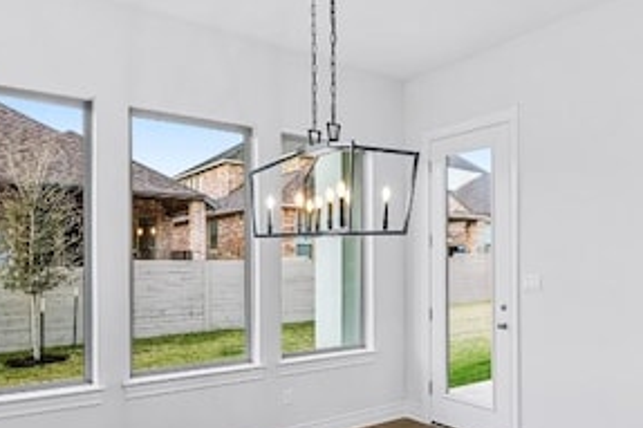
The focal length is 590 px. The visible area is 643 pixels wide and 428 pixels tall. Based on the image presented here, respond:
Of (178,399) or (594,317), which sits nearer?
(594,317)

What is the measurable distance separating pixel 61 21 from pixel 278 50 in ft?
4.71

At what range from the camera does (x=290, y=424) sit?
14.9 feet

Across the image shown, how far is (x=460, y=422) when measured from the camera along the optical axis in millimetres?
4552

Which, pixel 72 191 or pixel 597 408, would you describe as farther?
pixel 72 191

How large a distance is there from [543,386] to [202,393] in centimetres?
236

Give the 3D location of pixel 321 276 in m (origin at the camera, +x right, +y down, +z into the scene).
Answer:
(0.05, 0.54, 4.98)

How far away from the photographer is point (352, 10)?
404 centimetres

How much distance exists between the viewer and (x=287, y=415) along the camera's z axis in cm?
455

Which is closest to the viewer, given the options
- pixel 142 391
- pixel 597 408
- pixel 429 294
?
pixel 597 408

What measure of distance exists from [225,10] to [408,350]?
3.06 meters

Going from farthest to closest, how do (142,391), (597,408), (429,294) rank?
(429,294)
(142,391)
(597,408)

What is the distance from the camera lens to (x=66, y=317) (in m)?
4.05

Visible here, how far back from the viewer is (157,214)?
4.34 meters

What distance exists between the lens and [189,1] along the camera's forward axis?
4.11 metres

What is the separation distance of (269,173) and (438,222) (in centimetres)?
142

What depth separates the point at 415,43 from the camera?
4.54 meters

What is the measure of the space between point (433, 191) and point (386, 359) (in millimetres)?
1519

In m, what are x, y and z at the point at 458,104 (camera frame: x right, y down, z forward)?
(1.15, -0.88, 4.76)

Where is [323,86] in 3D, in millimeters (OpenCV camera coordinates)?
(77, -1027, 5016)

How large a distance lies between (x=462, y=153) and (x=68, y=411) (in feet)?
10.7

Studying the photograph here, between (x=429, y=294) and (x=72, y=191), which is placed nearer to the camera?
(x=72, y=191)

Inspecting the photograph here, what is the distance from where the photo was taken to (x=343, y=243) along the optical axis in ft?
16.9
